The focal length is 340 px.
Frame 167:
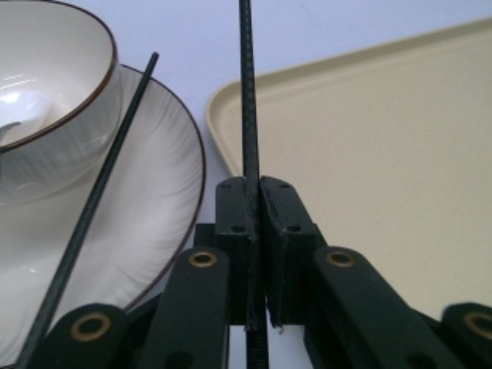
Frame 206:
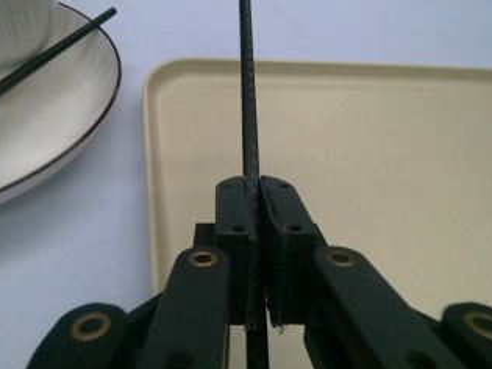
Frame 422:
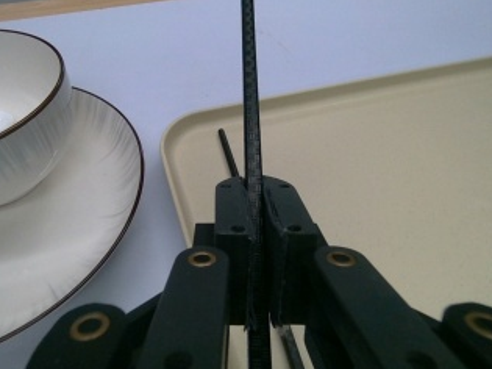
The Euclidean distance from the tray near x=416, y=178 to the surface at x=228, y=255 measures 0.203 m.
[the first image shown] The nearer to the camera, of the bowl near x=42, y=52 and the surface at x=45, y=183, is the surface at x=45, y=183.
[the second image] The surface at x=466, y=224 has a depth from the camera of 0.197 m.
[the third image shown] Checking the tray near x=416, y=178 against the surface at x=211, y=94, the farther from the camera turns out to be the surface at x=211, y=94.
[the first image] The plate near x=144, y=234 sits 0.171 m from the camera.
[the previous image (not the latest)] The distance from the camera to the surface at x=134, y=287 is 0.137 m.
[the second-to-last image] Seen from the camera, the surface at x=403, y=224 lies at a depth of 0.187 m.
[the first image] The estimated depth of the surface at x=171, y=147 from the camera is 0.196 m.
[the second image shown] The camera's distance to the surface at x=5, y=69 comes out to 0.150 m.
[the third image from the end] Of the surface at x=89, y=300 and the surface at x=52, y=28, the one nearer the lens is the surface at x=89, y=300.
